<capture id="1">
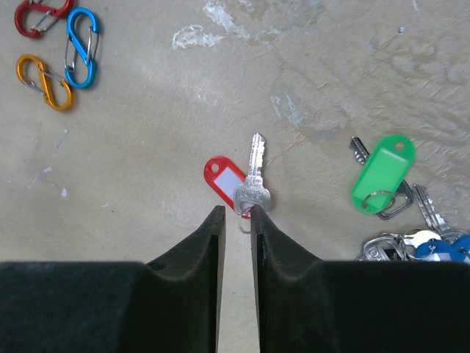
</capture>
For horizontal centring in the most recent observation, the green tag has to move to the left.
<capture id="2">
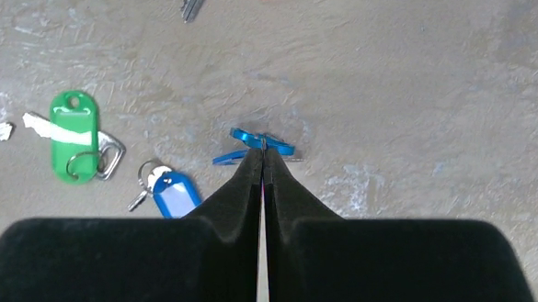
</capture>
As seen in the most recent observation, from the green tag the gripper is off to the right.
